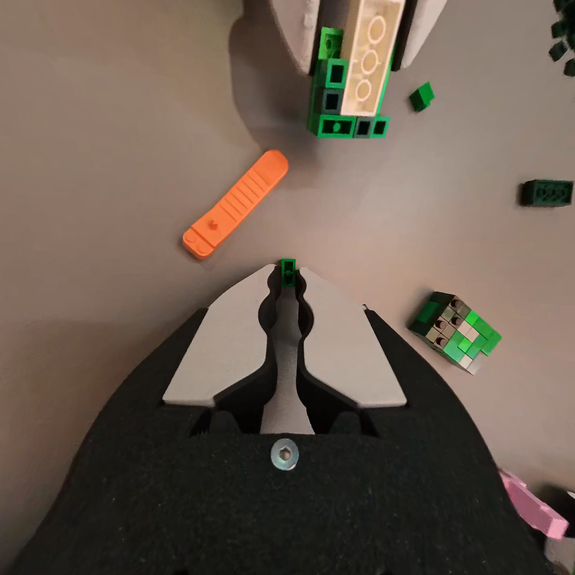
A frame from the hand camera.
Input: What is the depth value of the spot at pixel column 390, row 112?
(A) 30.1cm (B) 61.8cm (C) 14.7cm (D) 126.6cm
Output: (C) 14.7cm
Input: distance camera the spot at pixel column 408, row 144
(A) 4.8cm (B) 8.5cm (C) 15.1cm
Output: (C) 15.1cm
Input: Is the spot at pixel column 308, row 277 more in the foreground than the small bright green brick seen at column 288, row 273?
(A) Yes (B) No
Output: (A) Yes
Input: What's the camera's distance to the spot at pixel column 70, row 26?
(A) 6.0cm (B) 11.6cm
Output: (B) 11.6cm
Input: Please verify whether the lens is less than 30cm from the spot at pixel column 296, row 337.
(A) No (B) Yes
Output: (B) Yes
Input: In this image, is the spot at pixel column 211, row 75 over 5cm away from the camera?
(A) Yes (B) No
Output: (A) Yes
